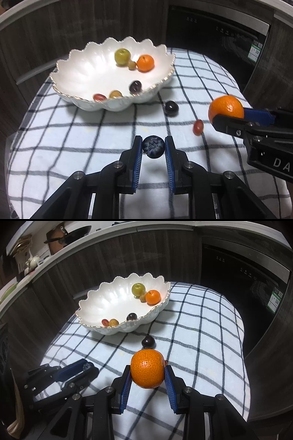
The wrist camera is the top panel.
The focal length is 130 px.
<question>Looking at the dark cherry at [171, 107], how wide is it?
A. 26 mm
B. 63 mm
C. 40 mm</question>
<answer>A</answer>
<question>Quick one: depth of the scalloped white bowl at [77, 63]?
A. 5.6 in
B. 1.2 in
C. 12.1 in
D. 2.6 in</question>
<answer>C</answer>
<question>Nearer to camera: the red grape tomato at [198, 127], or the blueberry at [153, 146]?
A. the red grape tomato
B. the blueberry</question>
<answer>B</answer>
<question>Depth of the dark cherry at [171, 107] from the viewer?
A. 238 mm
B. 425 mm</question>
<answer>A</answer>
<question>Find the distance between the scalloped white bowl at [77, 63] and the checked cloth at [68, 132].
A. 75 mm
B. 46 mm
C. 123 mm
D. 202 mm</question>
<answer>D</answer>
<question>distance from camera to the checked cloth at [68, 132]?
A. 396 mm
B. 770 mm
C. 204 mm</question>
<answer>C</answer>
